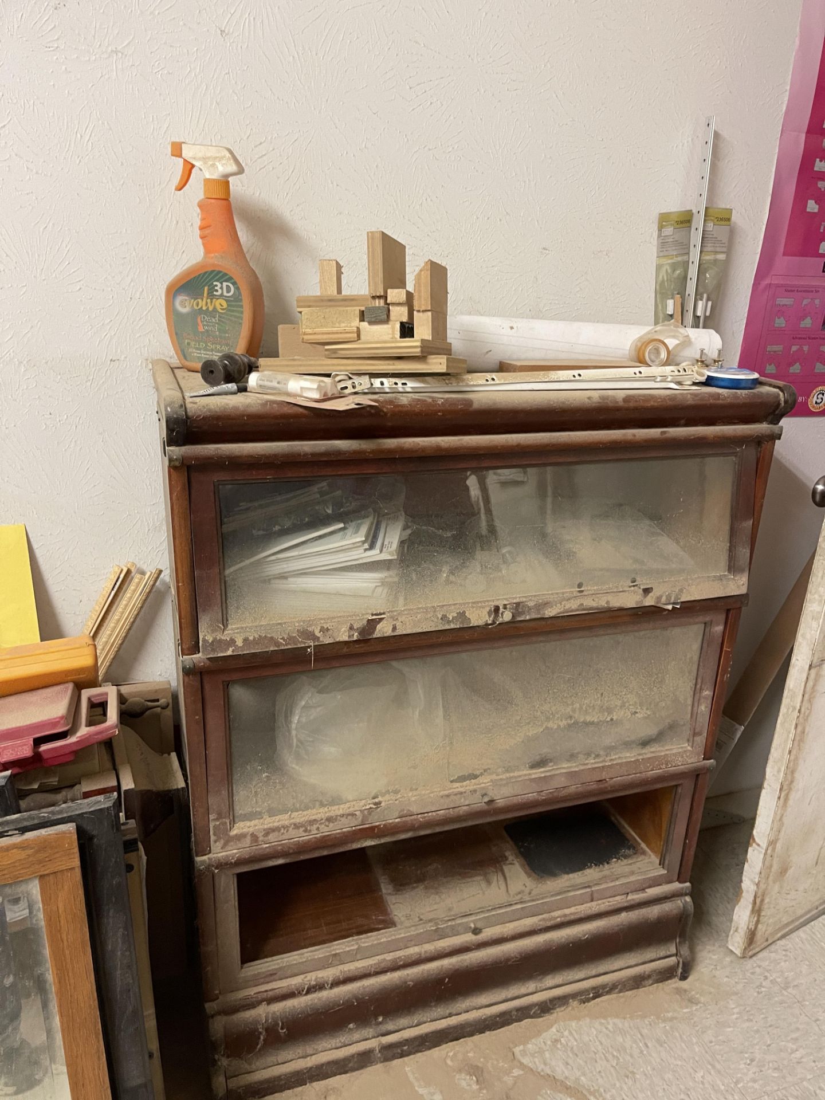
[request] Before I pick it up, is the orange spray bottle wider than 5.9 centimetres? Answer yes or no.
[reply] yes
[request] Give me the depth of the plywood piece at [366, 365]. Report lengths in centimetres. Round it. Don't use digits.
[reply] one hundred twenty-two centimetres
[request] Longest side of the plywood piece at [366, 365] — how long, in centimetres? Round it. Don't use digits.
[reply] twenty-seven centimetres
